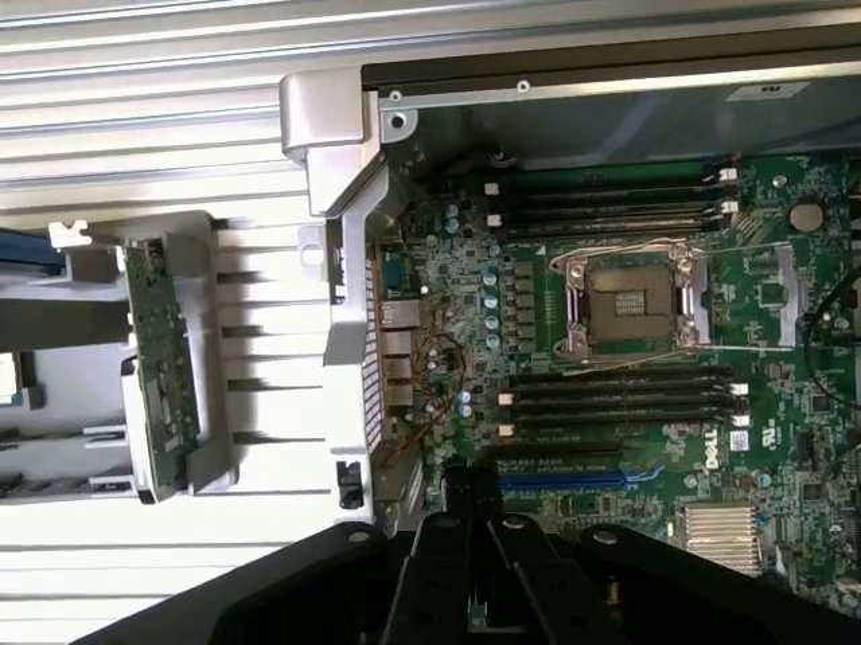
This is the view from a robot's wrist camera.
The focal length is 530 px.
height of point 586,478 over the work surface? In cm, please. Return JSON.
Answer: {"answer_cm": 1.9}
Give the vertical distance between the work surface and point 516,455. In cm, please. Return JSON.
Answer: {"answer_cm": 1.7}
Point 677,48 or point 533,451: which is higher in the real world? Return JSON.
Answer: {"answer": "point 677,48"}
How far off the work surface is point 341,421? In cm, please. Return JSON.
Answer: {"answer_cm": 16.5}
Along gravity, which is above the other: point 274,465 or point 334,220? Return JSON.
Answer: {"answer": "point 334,220"}
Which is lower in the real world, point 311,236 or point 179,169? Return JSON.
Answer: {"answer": "point 179,169"}
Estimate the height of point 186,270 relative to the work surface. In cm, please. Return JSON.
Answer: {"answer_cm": 2.0}
